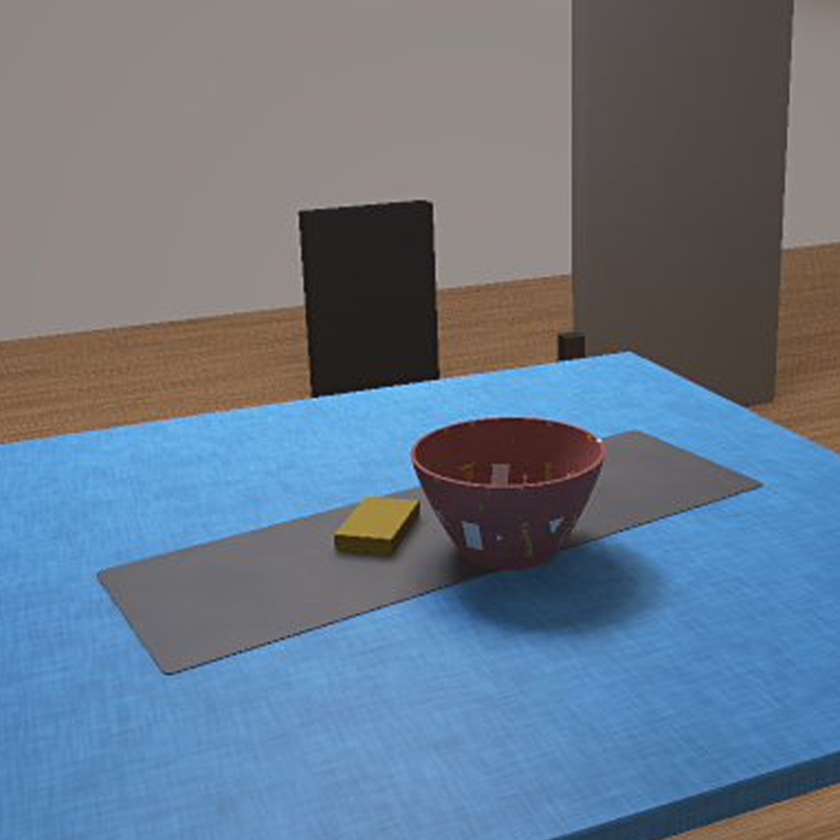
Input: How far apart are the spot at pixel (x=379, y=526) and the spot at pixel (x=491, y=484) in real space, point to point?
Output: ~12.9 centimeters
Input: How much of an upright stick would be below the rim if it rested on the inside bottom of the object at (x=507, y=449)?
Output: ~10.3 centimeters
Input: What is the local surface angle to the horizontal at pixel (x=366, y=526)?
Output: ~2°
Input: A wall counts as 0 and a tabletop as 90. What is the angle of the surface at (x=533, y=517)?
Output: ~22°
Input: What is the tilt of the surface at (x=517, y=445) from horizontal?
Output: ~70°
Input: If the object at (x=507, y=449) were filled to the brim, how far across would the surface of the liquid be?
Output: ~18.5 centimeters
